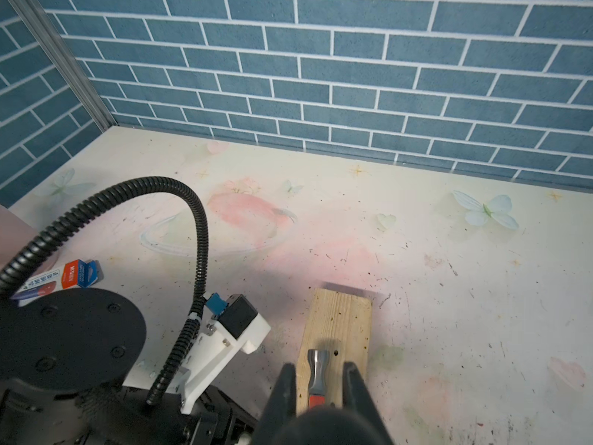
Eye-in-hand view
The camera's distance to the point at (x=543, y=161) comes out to 47 cm.
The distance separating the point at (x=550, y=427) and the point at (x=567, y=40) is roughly 49 cm.
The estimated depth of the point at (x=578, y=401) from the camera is 26 cm.
